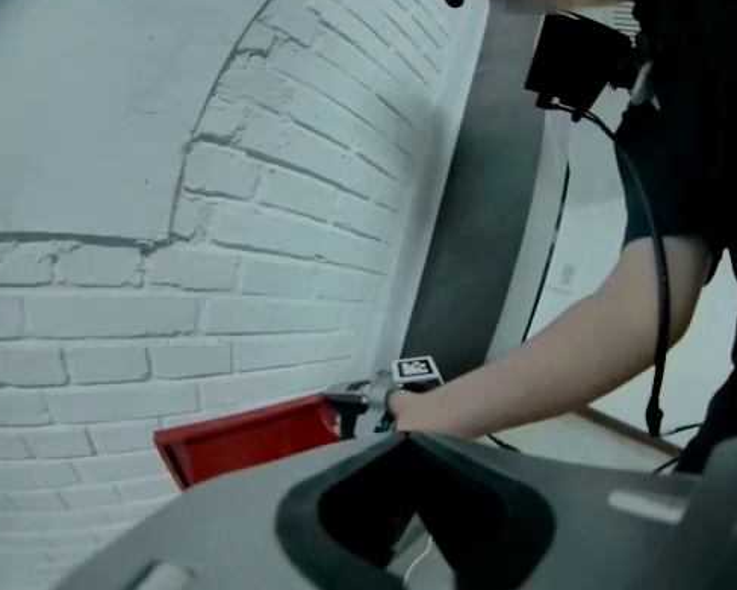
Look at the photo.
Which is further off, pixel (282, 257) or pixel (587, 244)? pixel (587, 244)
What is the depth value of pixel (595, 419)? I need it in centimeters. Number only. 168.6
How far is pixel (380, 307) to pixel (595, 419)? I need it in centimeters. Number only. 320.6
20 cm — is pixel (318, 395) closer than that to the camera? Yes or no? No.
